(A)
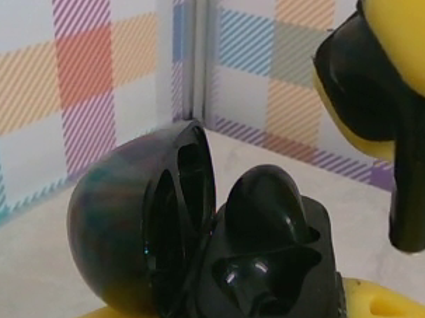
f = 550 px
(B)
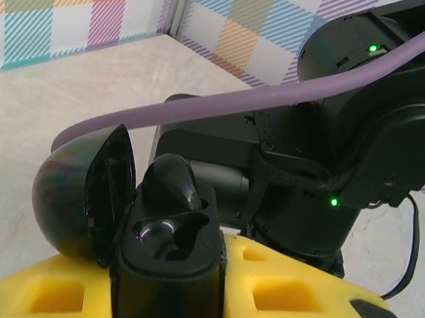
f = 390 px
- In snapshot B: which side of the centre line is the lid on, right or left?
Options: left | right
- left
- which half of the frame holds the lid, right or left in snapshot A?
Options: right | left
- left
